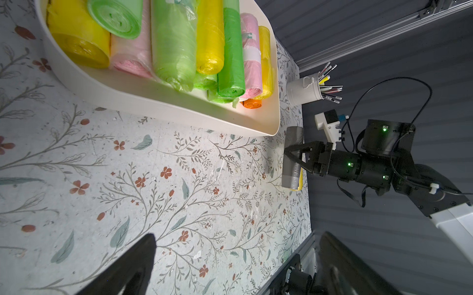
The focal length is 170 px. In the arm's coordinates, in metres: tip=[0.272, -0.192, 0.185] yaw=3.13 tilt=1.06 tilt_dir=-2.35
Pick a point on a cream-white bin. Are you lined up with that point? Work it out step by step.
Cream-white bin: pixel (153, 102)
Going straight down, the gripper lands at: (127, 212)
Gap right in the picture ≈ -0.016 m, ignoring height (the point only appears right of the landing spot because of the viewpoint)
Gap up in the picture ≈ 0.103 m
Picture right, in the arm's axes = (cos(yaw), sin(yaw)) = (cos(3.13), sin(3.13)) = (-1.000, 0.012)
Picture up, in the arm's axes = (-sin(yaw), cos(yaw)) = (-0.012, -1.000)
Move = gap right × picture right + gap up × picture up = -0.016 × (-1.000, 0.012) + 0.103 × (-0.012, -1.000) = (0.015, -0.103) m
Goal = tip + move = (0.272, -0.192) + (0.015, -0.103) = (0.287, -0.295) m
Length of the move = √(0.015² + (-0.103)²) = 0.104 m
Lined up (within 0.02 m)? 0.104 ≥ 0.02, so no
